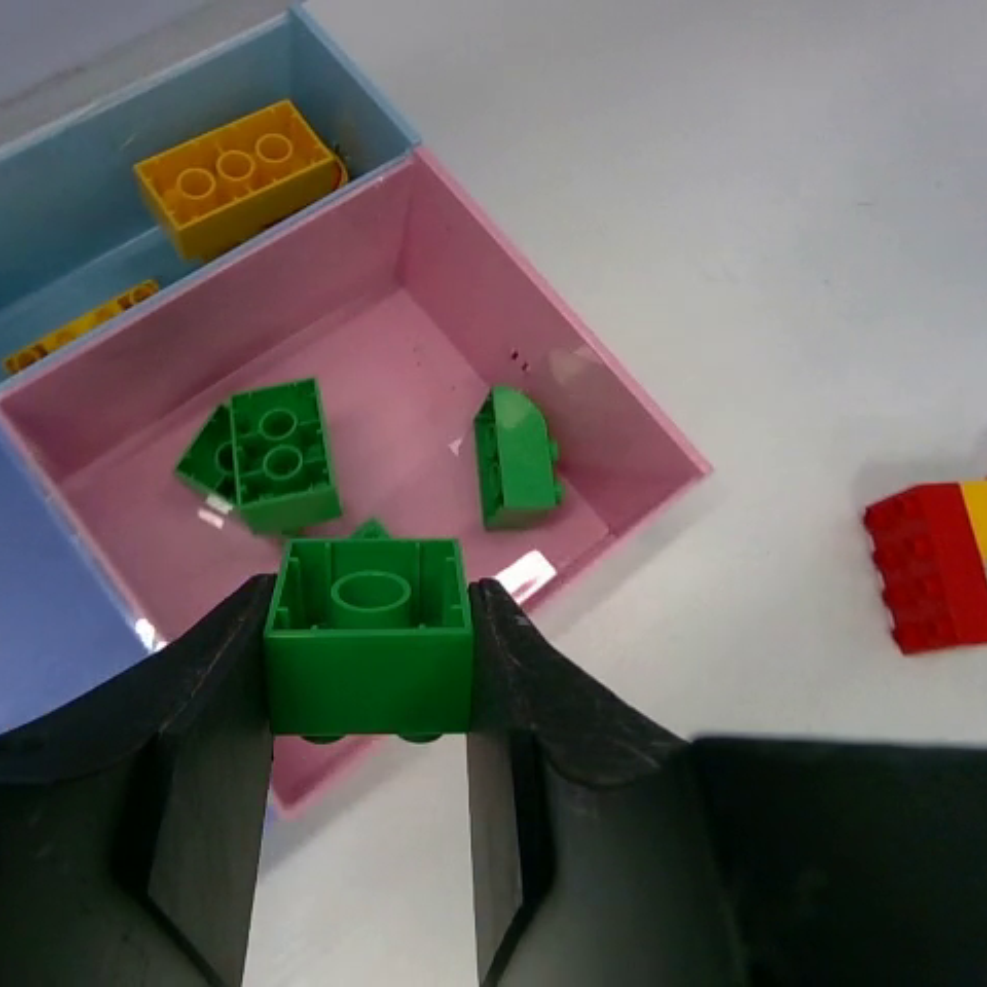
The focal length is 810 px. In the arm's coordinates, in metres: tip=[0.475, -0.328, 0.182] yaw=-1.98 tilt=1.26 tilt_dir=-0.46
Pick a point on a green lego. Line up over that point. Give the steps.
Green lego: pixel (371, 626)
Spot straight below the gripper: (367, 597)
Gap right in the picture ≈ -0.001 m
Gap up in the picture ≈ -0.010 m
Picture right, in the arm's axes = (cos(yaw), sin(yaw)) = (cos(-1.98), sin(-1.98)) = (-0.398, -0.917)
Picture up, in the arm's axes = (-sin(yaw), cos(yaw)) = (0.917, -0.398)
Move = gap right · picture right + gap up · picture up = -0.001 · (-0.398, -0.917) + (-0.010) · (0.917, -0.398) = (-0.009, 0.005) m
New position = tip + move = (0.475, -0.328) + (-0.009, 0.005) = (0.466, -0.323) m
Length of the move = √((-0.009)² + 0.005²) = 0.010 m
Lined up before moving (within 0.02 m)? 0.010 < 0.02, so yes
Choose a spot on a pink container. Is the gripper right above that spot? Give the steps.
Pink container: pixel (393, 297)
Spot straight below the gripper: (367, 597)
Gap right in the picture ≈ 0.022 m
Gap up in the picture ≈ 0.164 m
Picture right, in the arm's axes = (cos(yaw), sin(yaw)) = (cos(-1.98), sin(-1.98)) = (-0.398, -0.917)
Picture up, in the arm's axes = (-sin(yaw), cos(yaw)) = (0.917, -0.398)
Move = gap right · picture right + gap up · picture up = 0.022 · (-0.398, -0.917) + 0.164 · (0.917, -0.398) = (0.142, -0.085) m
New position = tip + move = (0.475, -0.328) + (0.142, -0.085) = (0.617, -0.413) m
Length of the move = √(0.142² + (-0.085)²) = 0.165 m
Lined up (within 0.02 m)? 0.165 ≥ 0.02, so no
